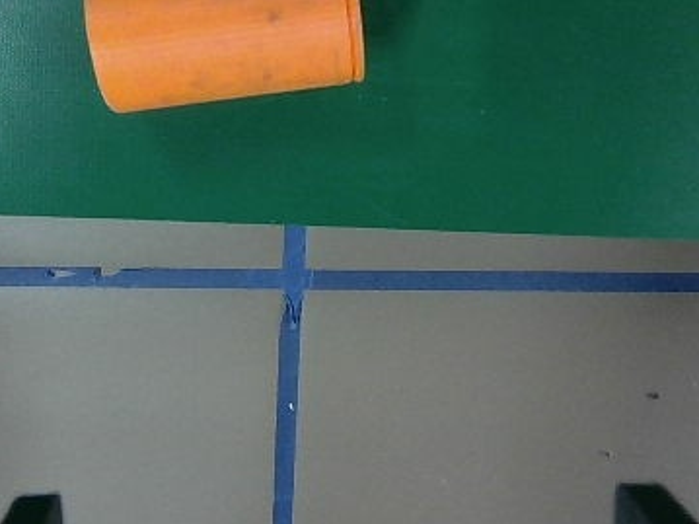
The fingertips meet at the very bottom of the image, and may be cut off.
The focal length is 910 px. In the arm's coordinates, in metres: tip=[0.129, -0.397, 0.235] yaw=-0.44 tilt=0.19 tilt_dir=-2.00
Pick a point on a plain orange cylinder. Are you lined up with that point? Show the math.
Plain orange cylinder: pixel (244, 22)
Spot straight below the gripper: (298, 206)
Gap right in the image ≈ -0.016 m
Gap up in the image ≈ 0.070 m
Image right, in the arm's axes = (cos(yaw), sin(yaw)) = (cos(-0.44), sin(-0.44)) = (0.905, -0.426)
Image up, in the arm's axes = (-sin(yaw), cos(yaw)) = (0.426, 0.905)
Move = gap right * image right + gap up * image up = -0.016 * (0.905, -0.426) + 0.070 * (0.426, 0.905) = (0.015, 0.070) m
Target = tip + move = (0.129, -0.397) + (0.015, 0.070) = (0.144, -0.327) m
Distance to move = sqrt(0.015^2 + 0.070^2) = 0.072 m
Lined up (within 0.02 m)? 0.072 >= 0.02, so no
